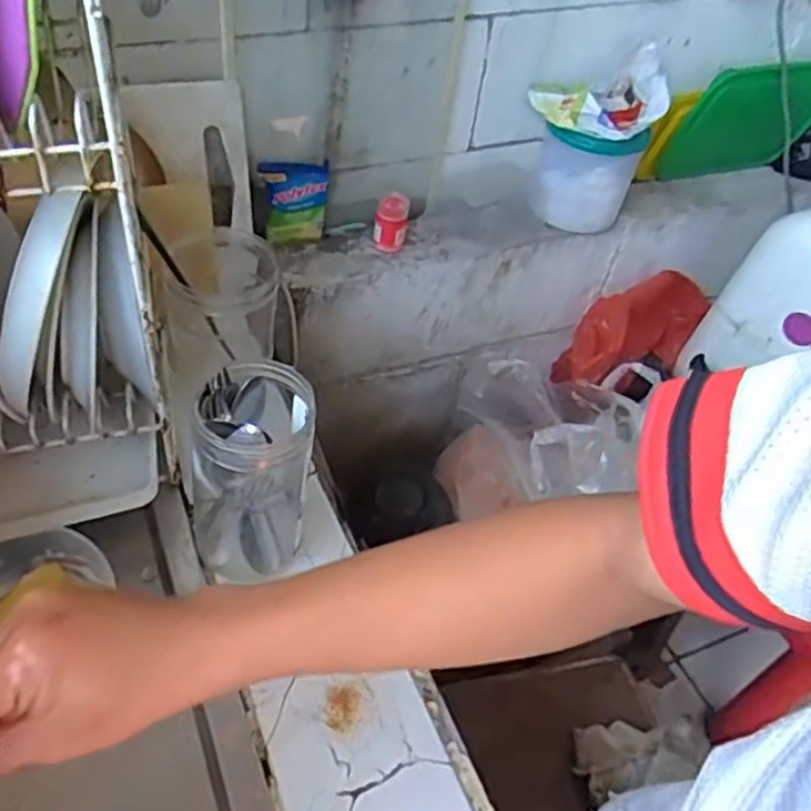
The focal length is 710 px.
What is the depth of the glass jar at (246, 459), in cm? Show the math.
Endpoints: (256, 362), (247, 583)
Real span ≈ 17.1 cm
Apparent span = sqrt((256 - 247)^2 + (583 - 362)^2) = 221 px
Distance = focal length * real span / apparent span = 710 * 17.1 / 221 = 54.9 cm
